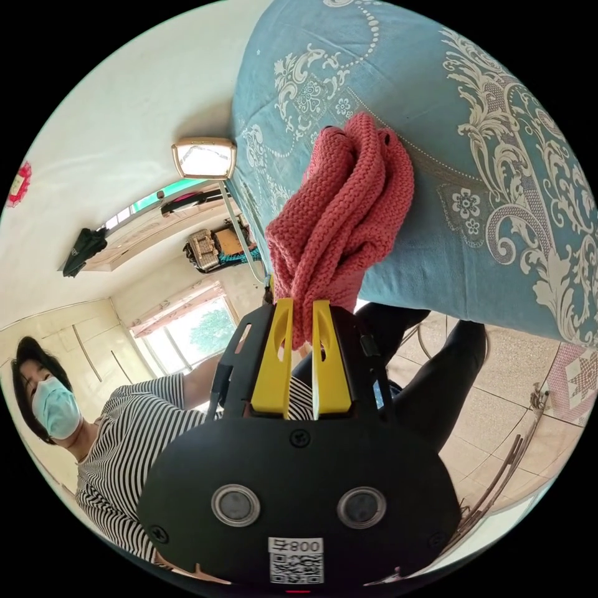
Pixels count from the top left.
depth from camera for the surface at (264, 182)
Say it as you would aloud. Fifty-eight centimetres.
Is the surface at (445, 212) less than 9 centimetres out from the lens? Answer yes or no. No.
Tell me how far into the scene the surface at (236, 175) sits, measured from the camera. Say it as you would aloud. Eighty-three centimetres.
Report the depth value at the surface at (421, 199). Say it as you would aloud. Seventeen centimetres.
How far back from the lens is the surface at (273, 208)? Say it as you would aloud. Sixty-three centimetres.
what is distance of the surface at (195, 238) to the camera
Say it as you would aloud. Two hundred four centimetres.
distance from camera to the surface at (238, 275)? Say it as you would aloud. Three hundred eight centimetres.
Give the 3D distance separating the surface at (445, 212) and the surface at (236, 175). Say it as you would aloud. One hundred ten centimetres.
